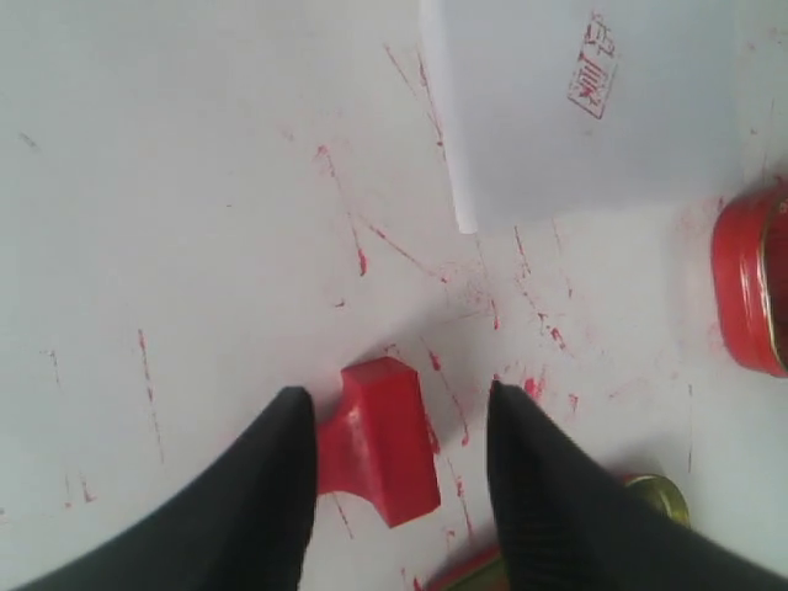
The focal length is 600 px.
Operator: If the red stamp is the target, which direction of camera turn would worsen the aim, left or right?
(A) left
(B) right
Robot: A
Operator: Which way should the red stamp slide to reach the farther side edge of the photo, left or right?
(A) right
(B) left
Robot: B
